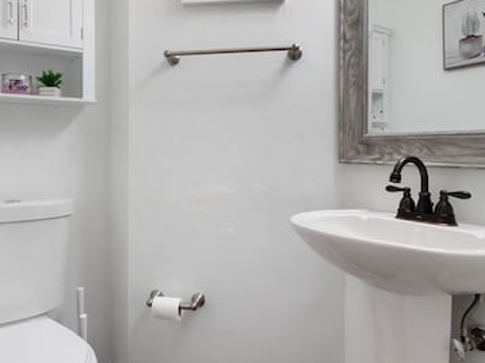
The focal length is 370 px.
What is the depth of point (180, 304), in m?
1.432
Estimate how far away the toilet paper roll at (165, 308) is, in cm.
138.6
